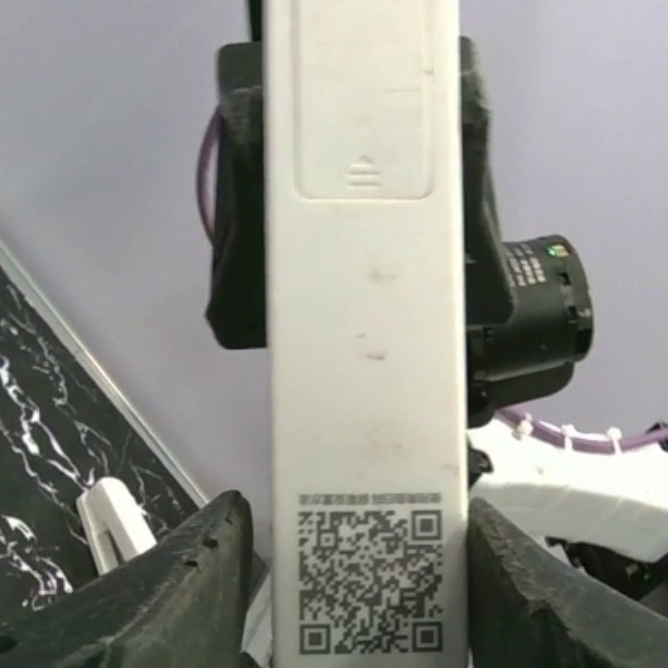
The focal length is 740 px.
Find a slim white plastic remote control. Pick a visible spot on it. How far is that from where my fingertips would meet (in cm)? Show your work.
Where the fingertips would meet: pixel (351, 506), depth ≈ 14.9 cm
Slim white plastic remote control: pixel (363, 120), depth ≈ 12.9 cm
Forward = object depth − fingertip depth = 12.9 − 14.9 = -2.0 cm
Right of the fingertips ≈ 0.2 cm
Down from the fingertips ≈ -7.0 cm
Straight-line distance = √(forward² + right² + down²) = √((-2.0)² + 0.2² + (-7.0)²) = 7.3 cm
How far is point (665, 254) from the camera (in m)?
0.707
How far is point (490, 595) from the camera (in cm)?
11.1
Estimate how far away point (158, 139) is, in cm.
75.3
